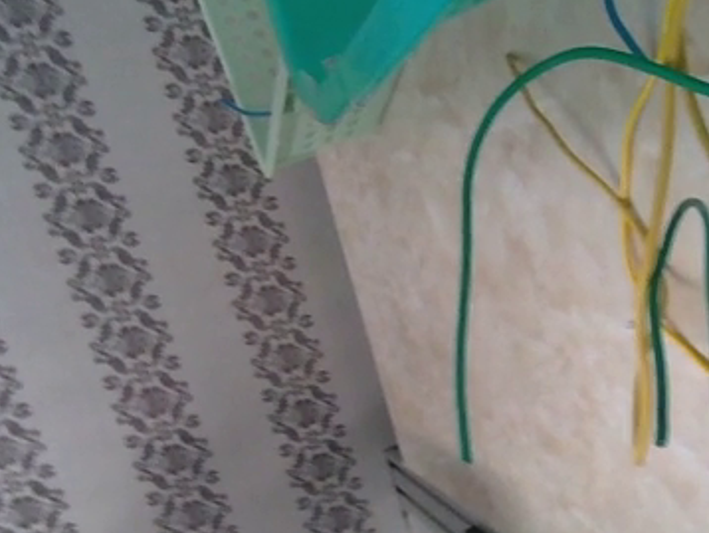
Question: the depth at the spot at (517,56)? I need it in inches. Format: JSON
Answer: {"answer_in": 13.7}

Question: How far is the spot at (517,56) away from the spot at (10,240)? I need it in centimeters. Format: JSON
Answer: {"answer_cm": 53.1}

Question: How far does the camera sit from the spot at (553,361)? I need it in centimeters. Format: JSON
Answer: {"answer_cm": 39.2}

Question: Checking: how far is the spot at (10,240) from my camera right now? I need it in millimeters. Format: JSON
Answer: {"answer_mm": 723}

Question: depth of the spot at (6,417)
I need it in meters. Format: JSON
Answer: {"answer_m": 0.720}

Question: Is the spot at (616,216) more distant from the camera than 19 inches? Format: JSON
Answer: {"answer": false}

